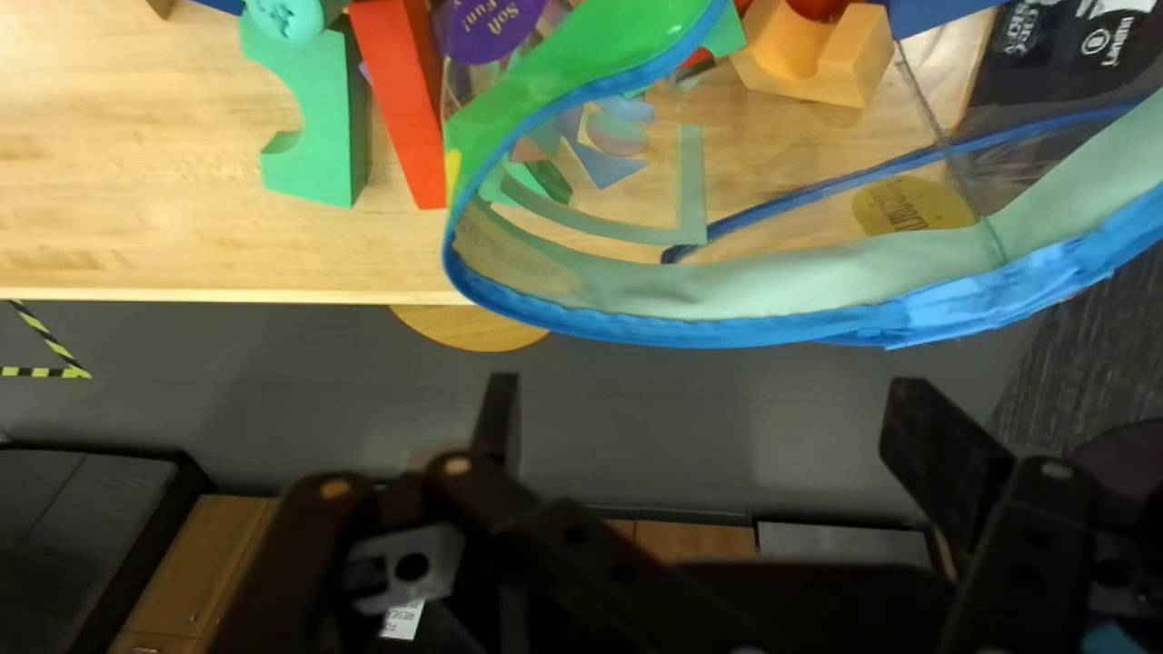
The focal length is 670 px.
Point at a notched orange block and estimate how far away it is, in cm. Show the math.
Location: (849, 54)
Endpoints: (746, 36), (889, 61)
Size in pixels = √((889 - 746)² + (61 - 36)²) = 145 px
Real size ≈ 7.5 cm
Distance from the camera = focal length · real size / size in pixels = 670 · 7.5 / 145 = 34.7 cm
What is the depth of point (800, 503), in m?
2.318
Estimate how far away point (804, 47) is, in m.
0.364
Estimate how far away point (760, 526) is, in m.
2.377
